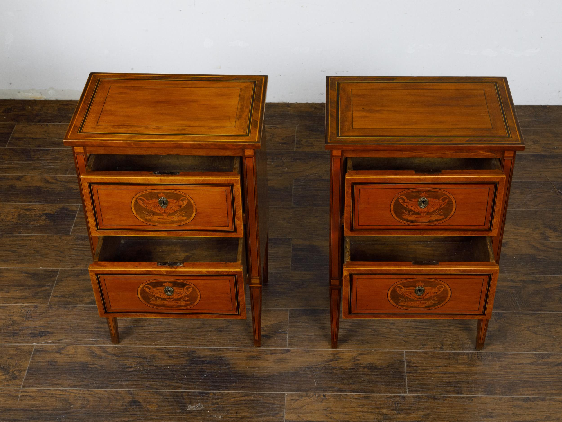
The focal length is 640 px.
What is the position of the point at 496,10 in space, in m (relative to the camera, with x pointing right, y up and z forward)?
(0.84, 0.78, 2.52)

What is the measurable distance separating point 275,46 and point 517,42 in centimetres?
98

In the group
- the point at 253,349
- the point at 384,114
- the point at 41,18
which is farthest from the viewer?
the point at 41,18

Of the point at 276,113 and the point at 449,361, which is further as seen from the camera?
the point at 276,113

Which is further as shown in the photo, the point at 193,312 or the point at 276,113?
the point at 276,113

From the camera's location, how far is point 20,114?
275 centimetres

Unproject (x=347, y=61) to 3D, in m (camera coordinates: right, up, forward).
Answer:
(0.28, 0.62, 2.66)

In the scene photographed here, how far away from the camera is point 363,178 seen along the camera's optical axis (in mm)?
1472

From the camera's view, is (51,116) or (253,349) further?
(51,116)

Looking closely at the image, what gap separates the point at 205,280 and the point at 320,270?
0.57m

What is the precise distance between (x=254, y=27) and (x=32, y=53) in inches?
37.8

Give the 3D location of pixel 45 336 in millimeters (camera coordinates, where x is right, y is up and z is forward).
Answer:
(-689, -365, 1883)

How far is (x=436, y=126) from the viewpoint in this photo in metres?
1.52

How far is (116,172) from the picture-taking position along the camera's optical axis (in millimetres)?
1511

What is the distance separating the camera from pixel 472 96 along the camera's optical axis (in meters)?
1.62

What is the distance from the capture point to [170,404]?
171 centimetres

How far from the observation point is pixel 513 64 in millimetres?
2674

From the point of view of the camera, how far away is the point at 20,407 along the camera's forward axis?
1.70m

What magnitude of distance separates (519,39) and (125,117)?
176 centimetres

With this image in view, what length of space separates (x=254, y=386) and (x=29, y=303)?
0.76m

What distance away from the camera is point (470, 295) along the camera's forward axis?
162 centimetres

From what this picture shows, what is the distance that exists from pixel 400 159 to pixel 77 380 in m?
1.06

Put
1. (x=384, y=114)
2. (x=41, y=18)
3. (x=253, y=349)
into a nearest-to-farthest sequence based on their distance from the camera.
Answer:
(x=384, y=114)
(x=253, y=349)
(x=41, y=18)
